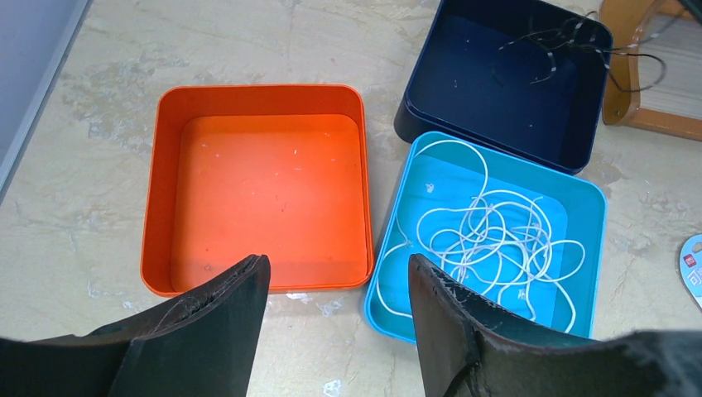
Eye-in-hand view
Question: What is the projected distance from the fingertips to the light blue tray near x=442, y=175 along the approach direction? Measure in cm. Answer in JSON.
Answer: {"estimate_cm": 19.0}

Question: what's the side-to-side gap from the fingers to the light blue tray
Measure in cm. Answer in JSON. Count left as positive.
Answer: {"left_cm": -9.8}

